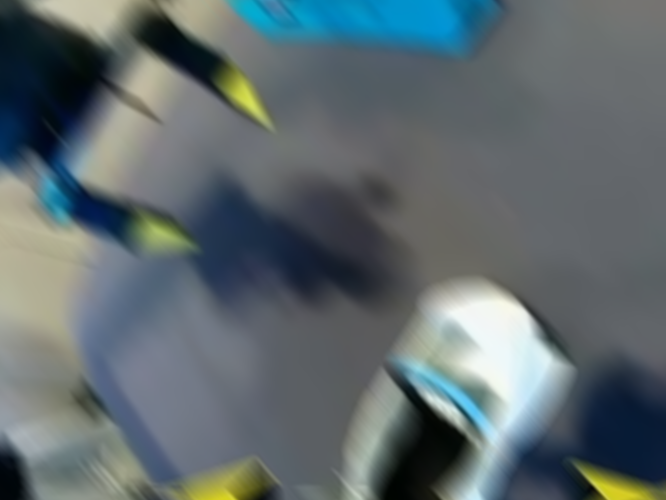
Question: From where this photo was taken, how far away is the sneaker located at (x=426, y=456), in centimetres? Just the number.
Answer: 23.4

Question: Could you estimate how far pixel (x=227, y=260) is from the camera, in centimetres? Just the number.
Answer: 47.5

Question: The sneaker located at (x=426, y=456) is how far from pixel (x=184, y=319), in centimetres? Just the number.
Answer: 36.5

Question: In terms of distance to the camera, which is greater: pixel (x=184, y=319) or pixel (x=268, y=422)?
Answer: pixel (x=184, y=319)

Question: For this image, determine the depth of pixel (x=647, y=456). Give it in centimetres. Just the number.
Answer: 19.5

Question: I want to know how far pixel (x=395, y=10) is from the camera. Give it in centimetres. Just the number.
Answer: 37.6

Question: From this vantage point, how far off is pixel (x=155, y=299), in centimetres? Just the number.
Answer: 55.0

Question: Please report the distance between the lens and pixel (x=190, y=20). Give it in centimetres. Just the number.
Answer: 139.9

